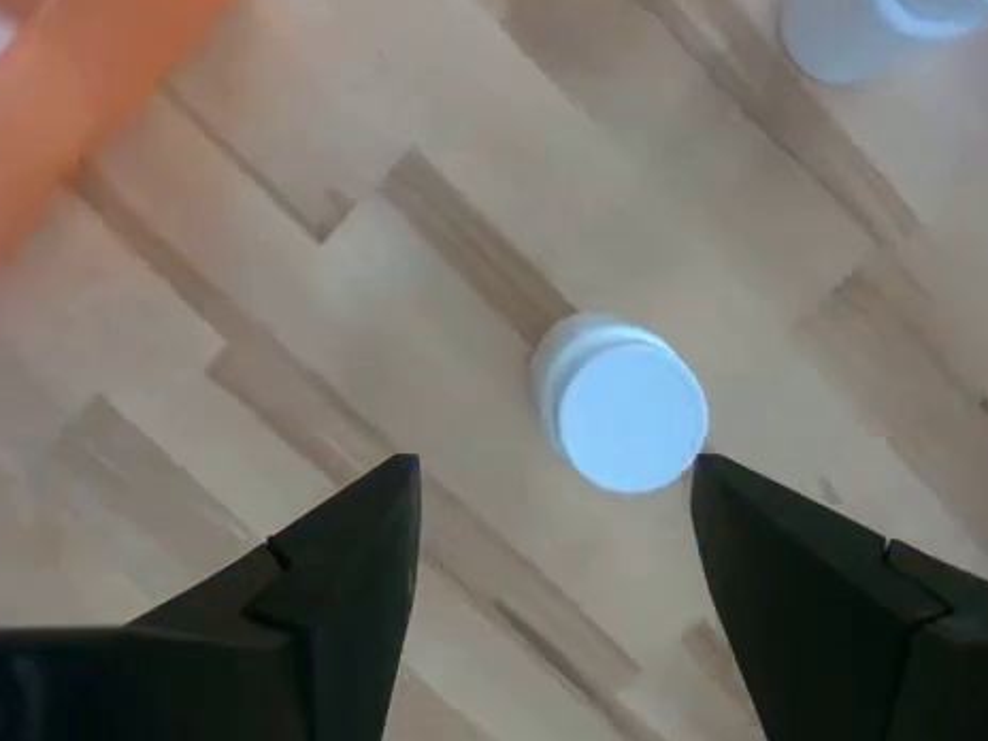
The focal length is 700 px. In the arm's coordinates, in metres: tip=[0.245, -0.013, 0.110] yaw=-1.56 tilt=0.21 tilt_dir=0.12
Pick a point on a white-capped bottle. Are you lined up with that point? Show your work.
White-capped bottle: pixel (622, 405)
Going straight down, the gripper lands at: (558, 422)
Offset right in the picture ≈ 0.015 m
Offset up in the picture ≈ 0.004 m
Picture right, in the arm's axes = (cos(yaw), sin(yaw)) = (cos(-1.56), sin(-1.56)) = (0.011, -1.000)
Picture up, in the arm's axes = (-sin(yaw), cos(yaw)) = (1.000, 0.011)
Move = offset right × picture right + offset up × picture up = 0.015 × (0.011, -1.000) + 0.004 × (1.000, 0.011) = (0.004, -0.015) m
Target = tip + move = (0.245, -0.013) + (0.004, -0.015) = (0.249, -0.028) m
Distance to move = √(0.004² + (-0.015)²) = 0.016 m
Lined up (within 0.02 m)? 0.016 < 0.02, so yes
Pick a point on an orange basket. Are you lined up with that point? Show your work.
Orange basket: pixel (22, 152)
Going straight down, the gripper lands at: (558, 422)
Offset right in the picture ≈ -0.141 m
Offset up in the picture ≈ 0.067 m
Picture right, in the arm's axes = (cos(yaw), sin(yaw)) = (cos(-1.56), sin(-1.56)) = (0.011, -1.000)
Picture up, in the arm's axes = (-sin(yaw), cos(yaw)) = (1.000, 0.011)
Move = offset right × picture right + offset up × picture up = -0.141 × (0.011, -1.000) + 0.067 × (1.000, 0.011) = (0.065, 0.142) m
Target = tip + move = (0.245, -0.013) + (0.065, 0.142) = (0.310, 0.129) m
Distance to move = √(0.065² + 0.142²) = 0.156 m
Lined up (within 0.02 m)? 0.156 ≥ 0.02, so no
